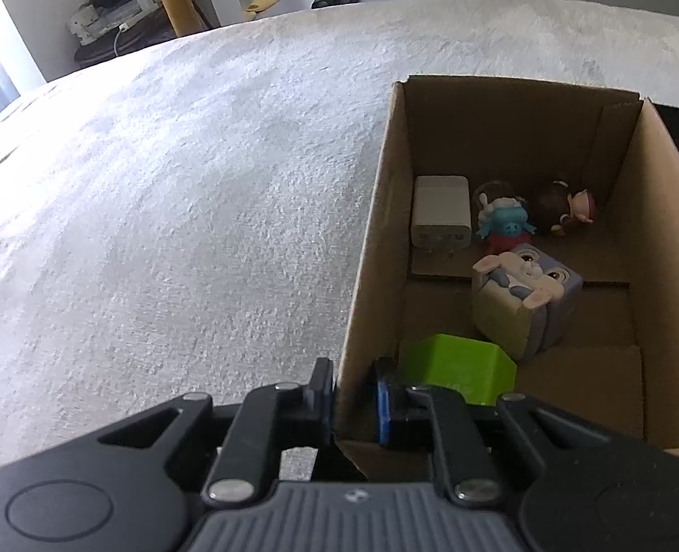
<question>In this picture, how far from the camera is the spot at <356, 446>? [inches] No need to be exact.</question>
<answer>5 inches</answer>
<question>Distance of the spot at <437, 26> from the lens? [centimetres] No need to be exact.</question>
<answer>47 centimetres</answer>
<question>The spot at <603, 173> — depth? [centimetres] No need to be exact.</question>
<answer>21 centimetres</answer>
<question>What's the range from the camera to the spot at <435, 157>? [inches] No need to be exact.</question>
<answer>9 inches</answer>
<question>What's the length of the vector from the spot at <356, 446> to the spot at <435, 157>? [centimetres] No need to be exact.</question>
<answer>18 centimetres</answer>
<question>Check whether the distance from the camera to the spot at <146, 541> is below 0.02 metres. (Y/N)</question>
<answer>N</answer>
